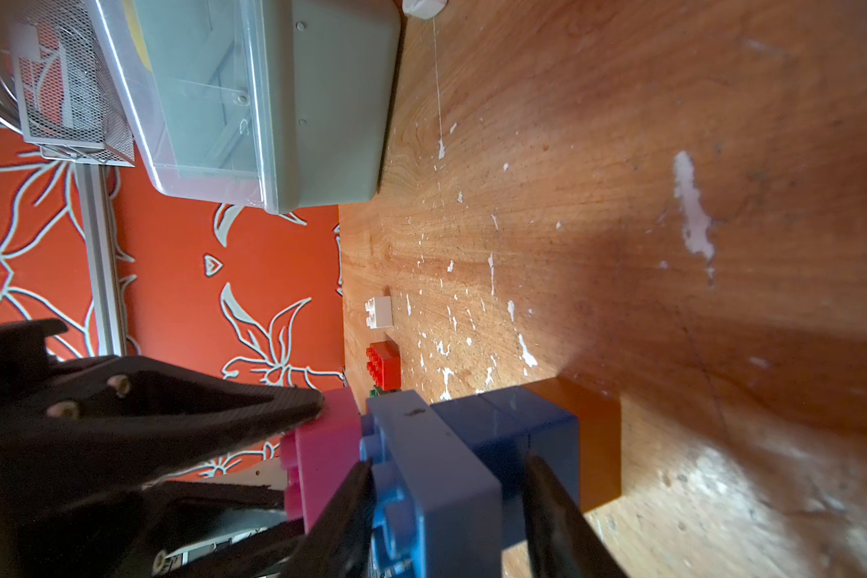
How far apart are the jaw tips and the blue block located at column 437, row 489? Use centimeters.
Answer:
2.4cm
